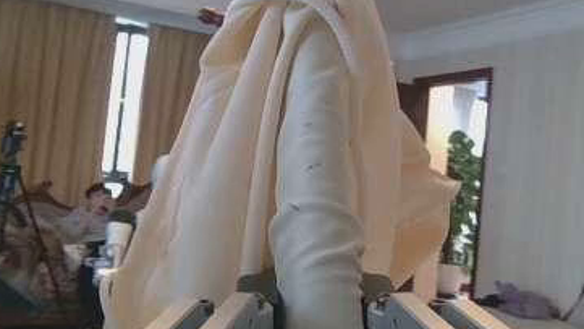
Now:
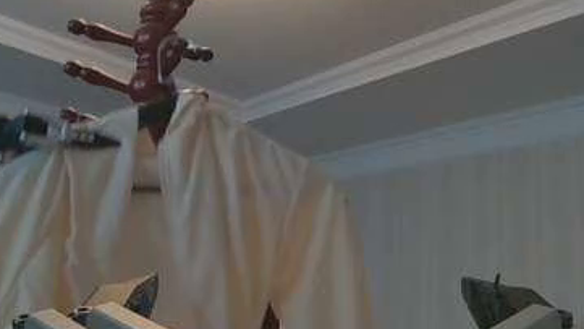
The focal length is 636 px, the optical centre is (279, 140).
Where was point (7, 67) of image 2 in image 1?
out of view
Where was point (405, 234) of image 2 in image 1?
[557, 104]
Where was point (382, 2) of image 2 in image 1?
out of view
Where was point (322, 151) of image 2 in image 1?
[468, 17]
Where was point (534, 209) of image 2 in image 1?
out of view
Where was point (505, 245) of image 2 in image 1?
out of view
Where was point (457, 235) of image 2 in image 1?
out of view
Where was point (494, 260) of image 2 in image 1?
out of view
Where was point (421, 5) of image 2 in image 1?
out of view
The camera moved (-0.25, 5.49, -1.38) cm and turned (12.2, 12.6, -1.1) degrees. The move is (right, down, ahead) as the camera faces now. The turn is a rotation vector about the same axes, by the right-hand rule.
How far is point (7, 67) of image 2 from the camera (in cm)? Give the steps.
Same point in image 1: out of view, so can't triangulate
Depth by eye ≈ 403.7 cm
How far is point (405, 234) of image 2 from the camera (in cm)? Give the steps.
Same point in image 1: (557, 104)
Lens distortion: small
Corrected for the turn = (557, 104) rotated by (-12.2, -12.6, 1.1) degrees = (404, 242)
Parallax in y = 242 - 234 = 8 px, too small to triangulate
Depth by eye ≈ 457.5 cm
